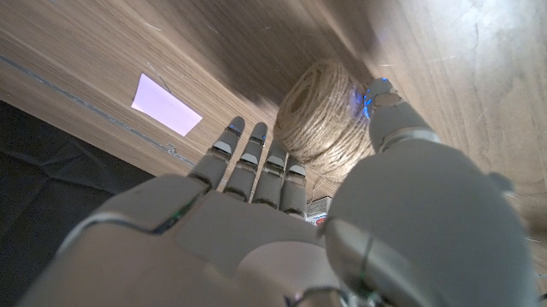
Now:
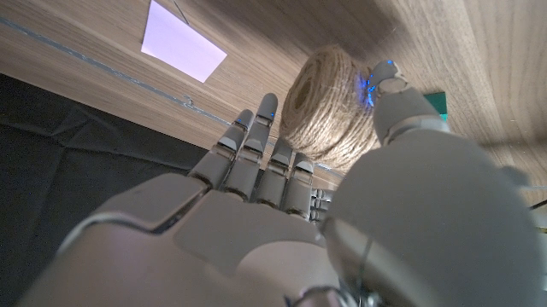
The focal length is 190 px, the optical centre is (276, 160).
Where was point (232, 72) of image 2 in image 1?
[208, 131]
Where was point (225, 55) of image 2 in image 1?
[201, 118]
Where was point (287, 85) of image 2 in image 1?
hidden
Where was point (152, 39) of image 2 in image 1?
[142, 100]
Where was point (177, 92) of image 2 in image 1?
[163, 141]
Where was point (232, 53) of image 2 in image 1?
[208, 116]
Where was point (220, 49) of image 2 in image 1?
[197, 113]
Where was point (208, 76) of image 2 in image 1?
[188, 131]
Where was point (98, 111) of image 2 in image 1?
[93, 147]
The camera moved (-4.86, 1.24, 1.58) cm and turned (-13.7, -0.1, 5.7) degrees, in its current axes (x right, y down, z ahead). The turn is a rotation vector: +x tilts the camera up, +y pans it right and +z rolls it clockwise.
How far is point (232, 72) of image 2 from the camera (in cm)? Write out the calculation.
Same point in image 1: (208, 131)
Lens distortion: small, but non-square pixels can throw off triangulation
Depth by eye ≈ 24.6 cm
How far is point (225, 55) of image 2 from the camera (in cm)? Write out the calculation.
Same point in image 1: (201, 118)
Lens distortion: small, but non-square pixels can throw off triangulation
Depth by eye ≈ 22.0 cm
